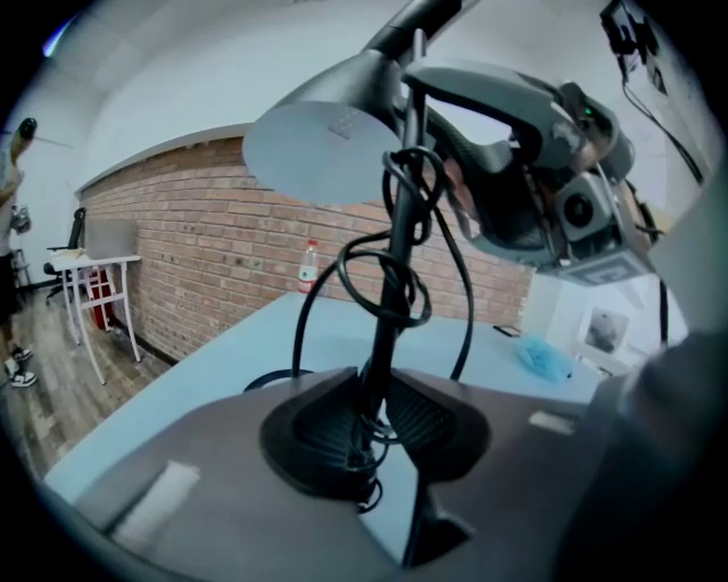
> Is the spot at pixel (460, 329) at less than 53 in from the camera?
Yep.
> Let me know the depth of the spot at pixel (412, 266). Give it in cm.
Around 70.8 cm.
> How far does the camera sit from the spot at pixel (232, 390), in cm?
Depth: 18.7 cm.
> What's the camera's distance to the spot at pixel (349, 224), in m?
It's roughly 0.668 m from the lens.
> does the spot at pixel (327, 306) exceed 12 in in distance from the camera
Yep.
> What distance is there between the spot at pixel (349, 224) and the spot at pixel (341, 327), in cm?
roughly 41.8 cm
